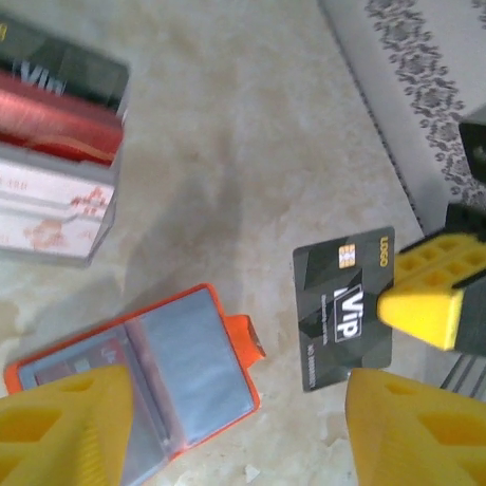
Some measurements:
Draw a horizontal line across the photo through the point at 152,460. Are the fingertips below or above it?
above
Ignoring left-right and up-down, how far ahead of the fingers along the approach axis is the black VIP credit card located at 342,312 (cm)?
about 10.2 cm
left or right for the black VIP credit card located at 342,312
right
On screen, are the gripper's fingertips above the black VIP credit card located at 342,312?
no
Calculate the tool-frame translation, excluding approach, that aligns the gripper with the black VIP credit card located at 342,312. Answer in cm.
right by 5.2 cm, down by 5.4 cm
